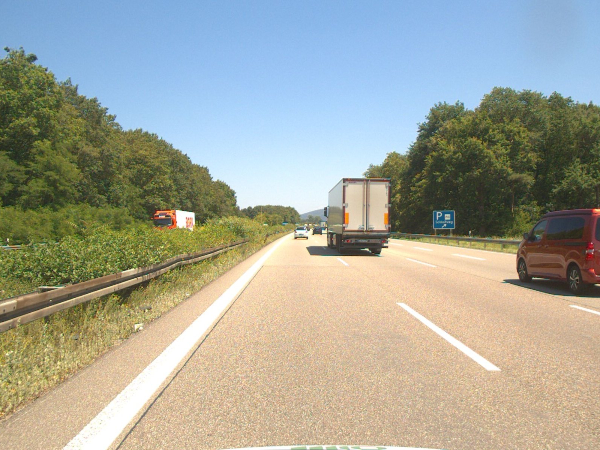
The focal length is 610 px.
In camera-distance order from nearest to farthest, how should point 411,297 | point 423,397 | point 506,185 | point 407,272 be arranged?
point 423,397 < point 411,297 < point 407,272 < point 506,185

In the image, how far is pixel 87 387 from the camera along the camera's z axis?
571 centimetres

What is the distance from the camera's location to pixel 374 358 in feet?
23.3

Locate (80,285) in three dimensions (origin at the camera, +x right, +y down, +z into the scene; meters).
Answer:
(-3.00, 0.79, 8.32)

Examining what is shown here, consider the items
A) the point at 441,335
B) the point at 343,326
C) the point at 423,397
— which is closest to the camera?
the point at 423,397

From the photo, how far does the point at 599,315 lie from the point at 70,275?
9.03 meters

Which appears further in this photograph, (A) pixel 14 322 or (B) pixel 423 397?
(A) pixel 14 322

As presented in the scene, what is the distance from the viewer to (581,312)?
11129 millimetres

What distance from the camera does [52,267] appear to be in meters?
9.65

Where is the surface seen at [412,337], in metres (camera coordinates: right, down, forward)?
(1.55, 1.49, 8.36)

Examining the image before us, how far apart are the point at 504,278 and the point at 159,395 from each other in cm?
1488

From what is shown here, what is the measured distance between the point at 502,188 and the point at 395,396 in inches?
3074

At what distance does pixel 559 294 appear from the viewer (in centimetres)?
1414

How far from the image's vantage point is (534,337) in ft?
27.9

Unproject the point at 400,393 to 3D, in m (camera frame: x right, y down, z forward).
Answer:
(0.93, 1.48, 5.56)

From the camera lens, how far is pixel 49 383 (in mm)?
5730

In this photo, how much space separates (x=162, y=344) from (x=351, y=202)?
79.3 feet

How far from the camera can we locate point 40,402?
17.1ft

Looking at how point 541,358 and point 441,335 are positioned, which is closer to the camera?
point 541,358

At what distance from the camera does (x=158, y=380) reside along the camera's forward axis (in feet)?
19.6

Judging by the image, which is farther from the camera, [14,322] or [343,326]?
[343,326]

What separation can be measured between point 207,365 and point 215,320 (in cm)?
325

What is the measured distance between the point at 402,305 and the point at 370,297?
51.8 inches
